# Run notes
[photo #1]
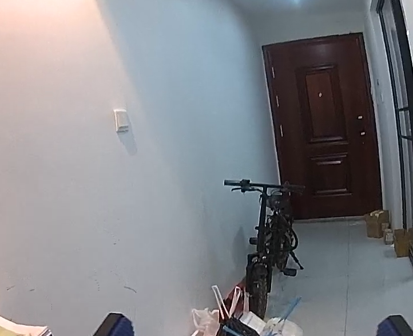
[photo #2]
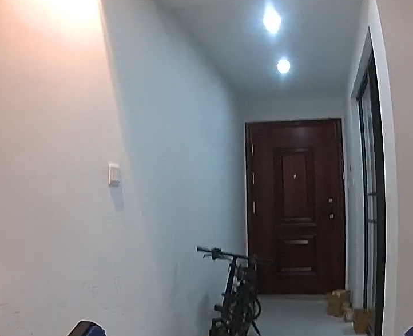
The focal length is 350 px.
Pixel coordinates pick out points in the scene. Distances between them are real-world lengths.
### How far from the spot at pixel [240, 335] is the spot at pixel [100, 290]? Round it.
Approx. 1.5 metres

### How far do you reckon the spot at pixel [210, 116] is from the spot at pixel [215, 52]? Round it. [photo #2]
Approx. 0.6 metres

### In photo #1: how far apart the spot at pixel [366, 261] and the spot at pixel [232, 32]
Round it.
Approx. 2.3 metres

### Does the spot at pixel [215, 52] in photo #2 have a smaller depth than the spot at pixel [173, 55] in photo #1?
No

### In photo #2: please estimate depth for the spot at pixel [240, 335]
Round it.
Approx. 2.4 metres

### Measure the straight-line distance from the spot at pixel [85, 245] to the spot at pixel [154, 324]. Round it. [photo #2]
Approx. 0.7 metres

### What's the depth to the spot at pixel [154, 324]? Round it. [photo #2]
Approx. 1.8 metres

